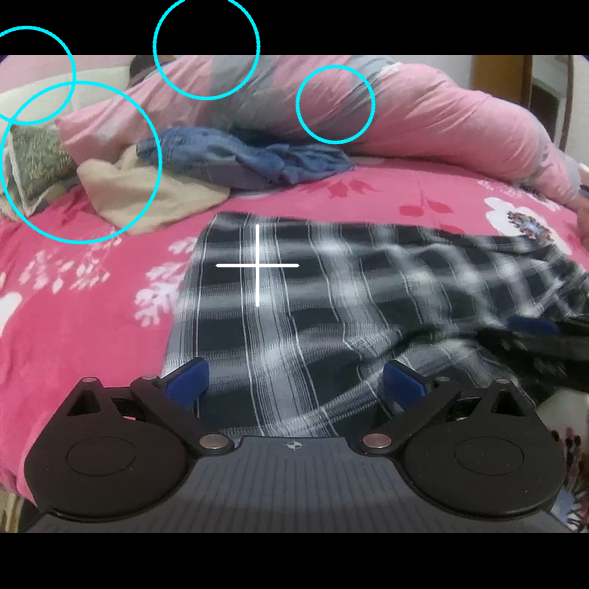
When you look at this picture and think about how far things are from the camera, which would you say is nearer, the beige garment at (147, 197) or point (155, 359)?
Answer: Point (155, 359) is closer.
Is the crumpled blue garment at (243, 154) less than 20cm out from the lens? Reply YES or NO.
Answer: NO.
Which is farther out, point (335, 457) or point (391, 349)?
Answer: Looks like point (391, 349).
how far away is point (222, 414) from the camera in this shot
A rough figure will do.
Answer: That's 13cm.
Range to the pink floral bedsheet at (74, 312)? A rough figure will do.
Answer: Maybe 20cm.
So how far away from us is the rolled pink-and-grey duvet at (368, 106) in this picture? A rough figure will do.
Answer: The depth is 44cm.
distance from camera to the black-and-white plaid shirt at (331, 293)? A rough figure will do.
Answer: I'd estimate 20cm.
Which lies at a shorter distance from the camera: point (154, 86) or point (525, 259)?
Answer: That's point (525, 259).
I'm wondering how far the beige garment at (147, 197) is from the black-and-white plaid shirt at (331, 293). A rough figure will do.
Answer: Close to 30cm.
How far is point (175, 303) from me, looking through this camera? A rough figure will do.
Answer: Point (175, 303) sits about 21cm away.
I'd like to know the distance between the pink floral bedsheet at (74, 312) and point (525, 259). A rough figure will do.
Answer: approx 49cm
